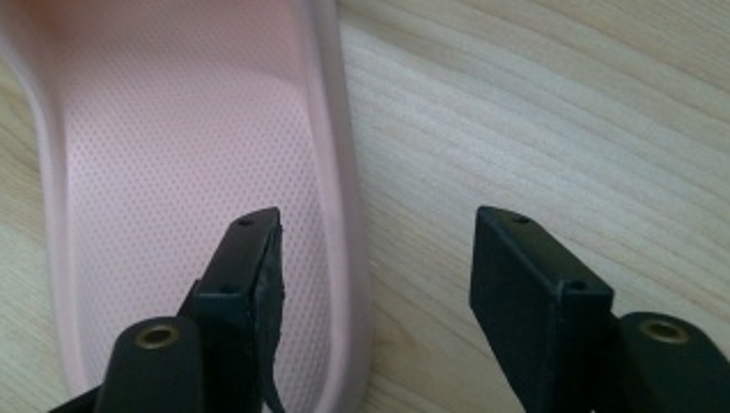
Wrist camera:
From where the camera is, is the slipper at (184,166) the more distant one compared to point (359,81)? (Y/N) N.
Distance from camera: which is greater, point (428,308) or point (92,356)? Point (428,308).
Depth estimate for point (180,99), please. (Unit: mm) 143 millimeters.
